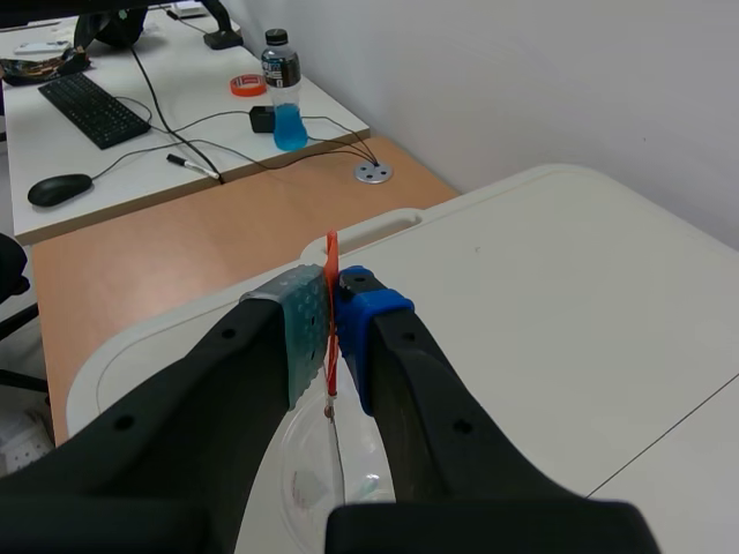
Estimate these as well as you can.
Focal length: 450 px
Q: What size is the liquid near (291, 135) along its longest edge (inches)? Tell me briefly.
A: close to 3.6 in
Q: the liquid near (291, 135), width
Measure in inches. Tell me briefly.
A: I'd estimate 2.3 in.
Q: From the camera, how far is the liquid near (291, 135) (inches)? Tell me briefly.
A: It's roughly 36.8 in from the lens.
